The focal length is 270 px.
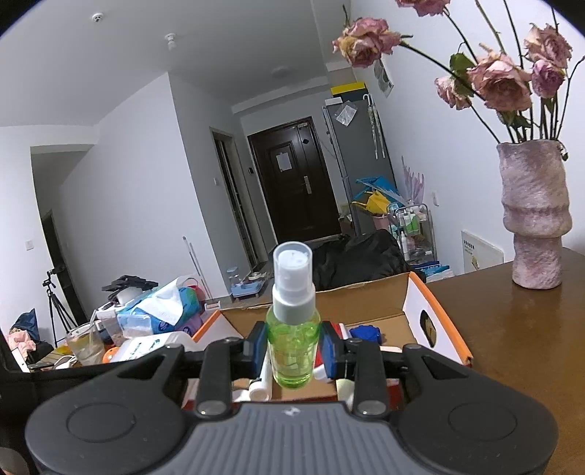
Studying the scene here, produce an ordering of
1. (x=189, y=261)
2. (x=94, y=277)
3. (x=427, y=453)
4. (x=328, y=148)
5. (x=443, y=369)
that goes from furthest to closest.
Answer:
1. (x=328, y=148)
2. (x=94, y=277)
3. (x=189, y=261)
4. (x=443, y=369)
5. (x=427, y=453)

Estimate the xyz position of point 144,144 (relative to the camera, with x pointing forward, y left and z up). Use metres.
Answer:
(2.460, 1.638, 1.320)

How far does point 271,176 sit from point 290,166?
0.379 metres

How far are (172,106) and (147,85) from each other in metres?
0.517

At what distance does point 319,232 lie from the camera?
4.710 meters

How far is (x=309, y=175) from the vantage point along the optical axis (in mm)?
4446

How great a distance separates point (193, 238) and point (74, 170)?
223.3 centimetres

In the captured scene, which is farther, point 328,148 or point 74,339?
point 328,148

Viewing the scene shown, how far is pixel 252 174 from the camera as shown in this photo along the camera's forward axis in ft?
14.449

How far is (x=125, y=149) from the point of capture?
2.508 meters

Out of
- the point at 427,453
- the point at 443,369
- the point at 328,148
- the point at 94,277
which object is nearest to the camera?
the point at 427,453

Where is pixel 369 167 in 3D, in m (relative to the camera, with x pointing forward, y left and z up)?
(2.681, -0.807, 1.027)

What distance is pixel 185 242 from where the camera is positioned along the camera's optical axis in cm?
271.6

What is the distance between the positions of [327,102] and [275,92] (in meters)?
1.857

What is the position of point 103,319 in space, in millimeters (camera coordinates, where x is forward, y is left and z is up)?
(470, 405, -119)

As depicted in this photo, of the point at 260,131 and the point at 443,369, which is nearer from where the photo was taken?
the point at 443,369

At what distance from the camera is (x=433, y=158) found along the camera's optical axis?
138.2 centimetres

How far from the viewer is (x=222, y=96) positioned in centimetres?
351.5

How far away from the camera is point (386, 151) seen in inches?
101.67

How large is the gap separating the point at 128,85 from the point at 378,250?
3.018m

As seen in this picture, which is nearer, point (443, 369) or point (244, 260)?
point (443, 369)

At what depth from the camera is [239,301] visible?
2.803 metres

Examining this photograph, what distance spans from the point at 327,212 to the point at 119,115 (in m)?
3.561
